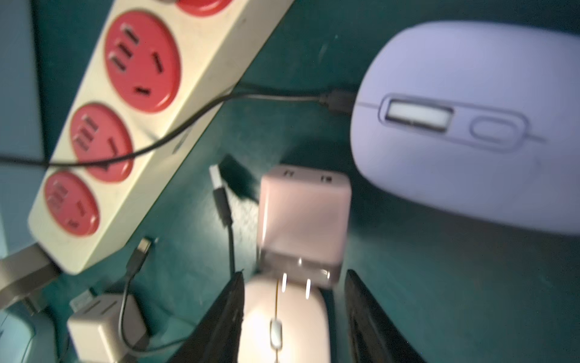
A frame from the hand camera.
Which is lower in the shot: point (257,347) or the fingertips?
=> point (257,347)
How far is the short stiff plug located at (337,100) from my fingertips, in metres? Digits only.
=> 0.085
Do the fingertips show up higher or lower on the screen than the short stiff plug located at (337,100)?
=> lower
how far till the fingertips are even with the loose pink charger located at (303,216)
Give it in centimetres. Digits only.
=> 0.7
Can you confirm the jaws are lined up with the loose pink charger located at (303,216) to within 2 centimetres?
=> no
